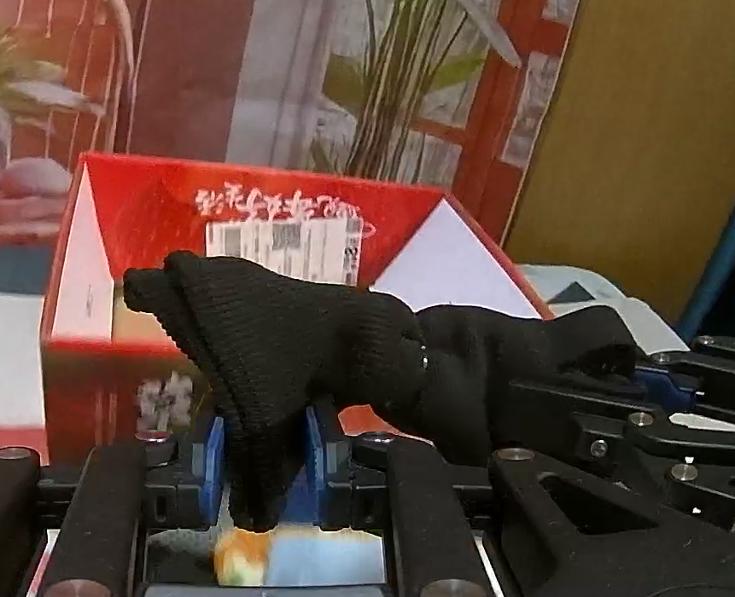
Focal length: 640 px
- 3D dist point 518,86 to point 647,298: 348 millimetres
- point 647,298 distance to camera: 846 millimetres
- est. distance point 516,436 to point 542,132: 685 millimetres
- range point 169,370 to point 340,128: 482 millimetres
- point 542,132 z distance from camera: 797 millimetres
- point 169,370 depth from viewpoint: 288 millimetres
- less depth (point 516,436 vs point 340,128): point 516,436
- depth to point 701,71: 688 millimetres
